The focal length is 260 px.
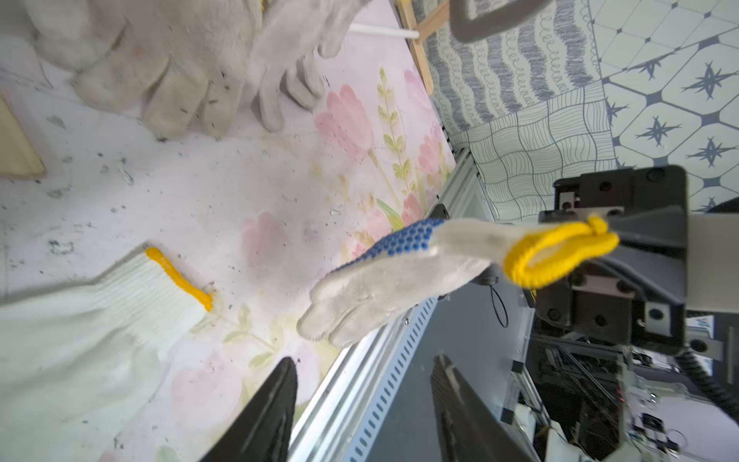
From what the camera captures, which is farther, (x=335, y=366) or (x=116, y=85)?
(x=335, y=366)

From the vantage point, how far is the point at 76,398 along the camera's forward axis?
0.188 m

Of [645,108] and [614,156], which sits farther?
[614,156]

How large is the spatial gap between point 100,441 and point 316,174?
294 mm

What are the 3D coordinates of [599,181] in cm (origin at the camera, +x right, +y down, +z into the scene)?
(15.6, -2.6, 17.2)

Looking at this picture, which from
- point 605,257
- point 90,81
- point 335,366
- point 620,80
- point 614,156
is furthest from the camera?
point 614,156

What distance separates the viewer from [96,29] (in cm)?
18.9

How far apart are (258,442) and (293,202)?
27.4 centimetres

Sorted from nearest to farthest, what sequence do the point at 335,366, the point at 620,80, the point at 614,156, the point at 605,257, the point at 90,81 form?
1. the point at 605,257
2. the point at 90,81
3. the point at 335,366
4. the point at 620,80
5. the point at 614,156

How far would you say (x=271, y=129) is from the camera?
1.000ft

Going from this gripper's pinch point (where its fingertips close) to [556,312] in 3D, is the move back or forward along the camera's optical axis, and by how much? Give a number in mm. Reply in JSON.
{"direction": "forward", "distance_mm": 79}

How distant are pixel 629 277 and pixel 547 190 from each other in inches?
22.96

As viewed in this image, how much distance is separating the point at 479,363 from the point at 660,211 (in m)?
0.553

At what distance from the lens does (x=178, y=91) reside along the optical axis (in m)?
0.230

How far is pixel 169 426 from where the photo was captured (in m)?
0.223

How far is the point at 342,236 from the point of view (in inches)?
14.35

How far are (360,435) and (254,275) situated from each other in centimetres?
25.5

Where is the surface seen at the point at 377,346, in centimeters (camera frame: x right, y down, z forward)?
(1.9, 17.0, 38.7)

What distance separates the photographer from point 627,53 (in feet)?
1.367

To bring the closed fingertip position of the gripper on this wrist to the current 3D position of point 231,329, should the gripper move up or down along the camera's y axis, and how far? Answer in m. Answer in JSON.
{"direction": "down", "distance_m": 0.049}

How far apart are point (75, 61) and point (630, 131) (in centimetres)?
75.9

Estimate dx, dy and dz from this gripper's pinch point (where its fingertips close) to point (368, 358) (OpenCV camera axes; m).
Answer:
(0.006, 0.130, 0.279)

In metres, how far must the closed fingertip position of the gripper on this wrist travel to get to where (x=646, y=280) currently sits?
0.142

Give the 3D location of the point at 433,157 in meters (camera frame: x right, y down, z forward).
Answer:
(0.144, -0.132, 0.545)

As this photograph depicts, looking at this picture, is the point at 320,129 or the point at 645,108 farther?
the point at 645,108

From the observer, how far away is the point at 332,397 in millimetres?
330

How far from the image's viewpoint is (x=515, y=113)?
556 millimetres
